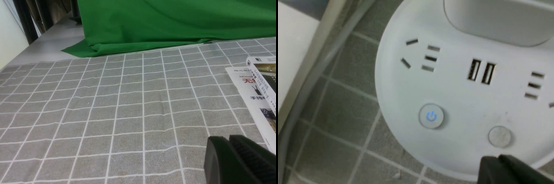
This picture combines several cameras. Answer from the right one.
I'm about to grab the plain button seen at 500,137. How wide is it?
about 1.4 cm
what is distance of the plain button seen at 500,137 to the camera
about 15.7 cm
